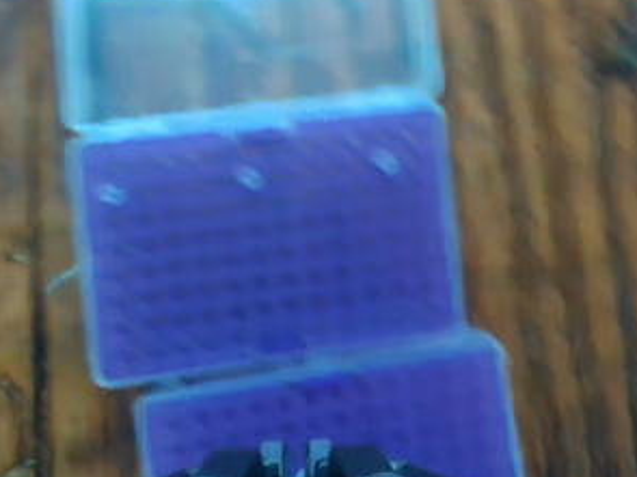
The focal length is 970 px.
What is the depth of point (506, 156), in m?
0.365
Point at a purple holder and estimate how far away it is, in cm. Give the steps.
Pixel: (419, 402)
Edge pixels: (150, 397), (513, 418)
Size in the image = √((513 − 150)² + (418 − 397)²) = 364 px
True size ≈ 11.9 cm
Distance from the camera = focal length × true size ÷ size in the image = 970 × 11.9 ÷ 364 = 31.7 cm
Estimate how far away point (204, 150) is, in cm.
31.4
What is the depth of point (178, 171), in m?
0.314
